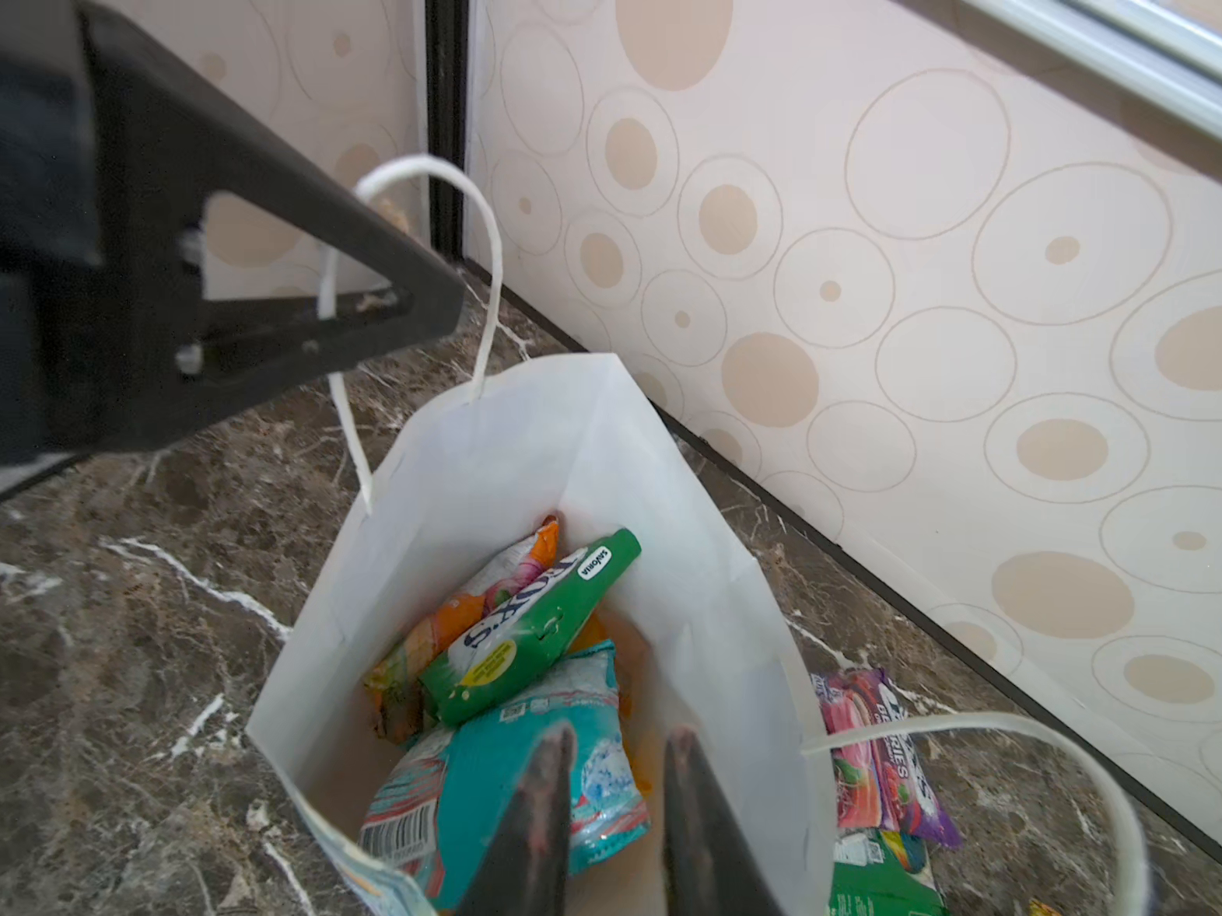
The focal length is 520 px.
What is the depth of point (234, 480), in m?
0.443
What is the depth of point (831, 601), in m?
0.543
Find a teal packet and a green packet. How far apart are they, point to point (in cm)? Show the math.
Teal packet: pixel (439, 805), depth ≈ 21.0 cm
Green packet: pixel (521, 639), depth ≈ 27.7 cm
Difference in the image plane ≈ 4.7 cm
Depth difference = 27.7 − 21.0 = 6.7 cm
Total distance = √(difference in the image plane² + depth difference²) = √(4.7² + 6.7²) = 8.2 cm
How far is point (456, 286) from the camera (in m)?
0.143
